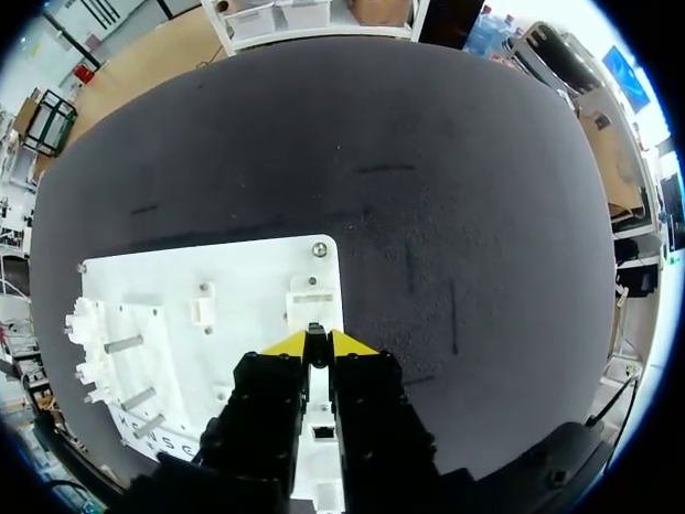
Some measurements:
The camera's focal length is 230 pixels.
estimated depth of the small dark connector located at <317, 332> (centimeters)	10.8
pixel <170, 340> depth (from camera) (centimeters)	13.9
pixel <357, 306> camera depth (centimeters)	15.5
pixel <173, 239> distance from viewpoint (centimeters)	15.3
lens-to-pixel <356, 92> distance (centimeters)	16.7
